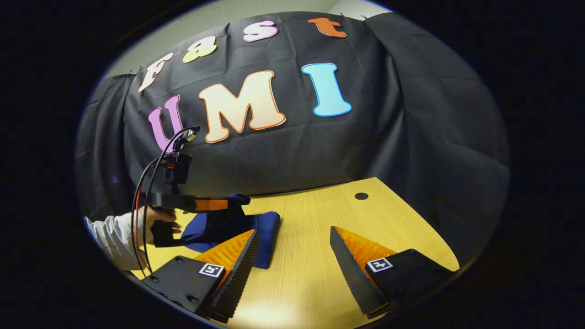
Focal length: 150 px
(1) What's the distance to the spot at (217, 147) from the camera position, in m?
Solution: It's 0.566 m away.
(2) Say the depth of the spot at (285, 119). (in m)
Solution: 0.530 m or so.
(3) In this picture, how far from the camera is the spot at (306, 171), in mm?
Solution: I'd say 607 mm.
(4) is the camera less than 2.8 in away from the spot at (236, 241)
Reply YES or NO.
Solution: NO
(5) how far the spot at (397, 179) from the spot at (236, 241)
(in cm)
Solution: Around 73.0 cm, point to point.
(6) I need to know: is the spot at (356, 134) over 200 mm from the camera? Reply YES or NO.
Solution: YES
